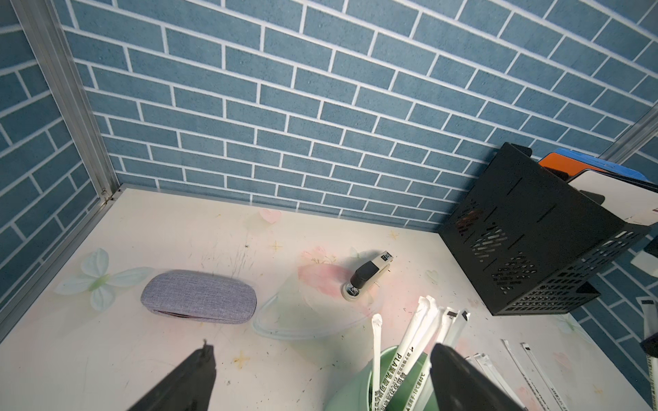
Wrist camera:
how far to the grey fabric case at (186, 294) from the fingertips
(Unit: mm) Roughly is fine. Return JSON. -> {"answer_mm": 323}
